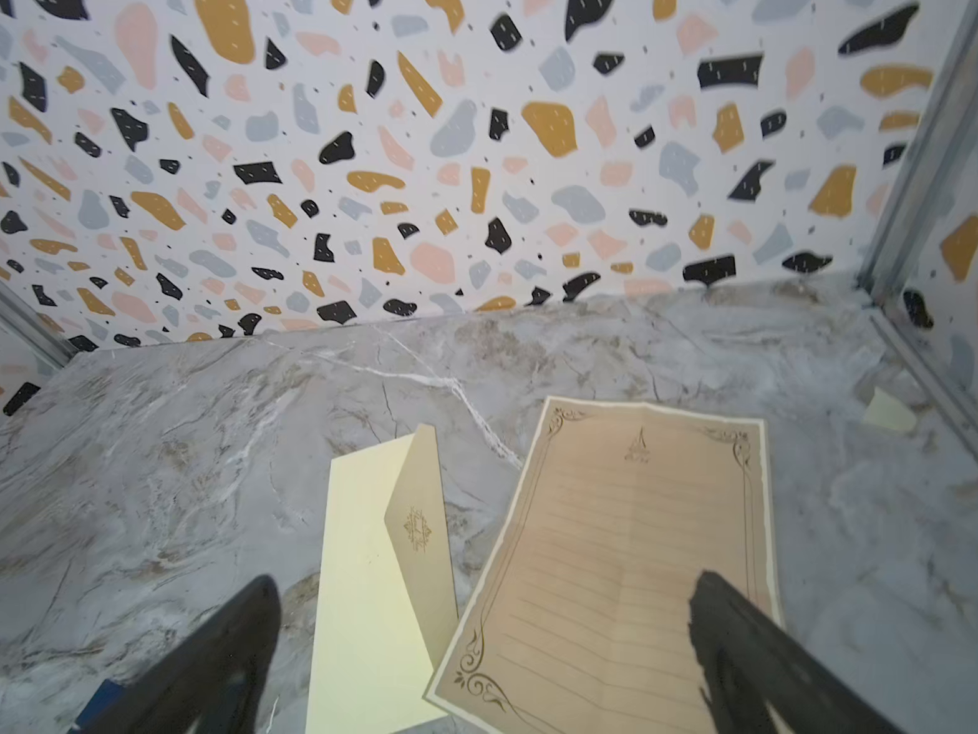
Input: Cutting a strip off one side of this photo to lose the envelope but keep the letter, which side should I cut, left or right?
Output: Left
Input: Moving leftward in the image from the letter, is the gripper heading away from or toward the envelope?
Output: Toward
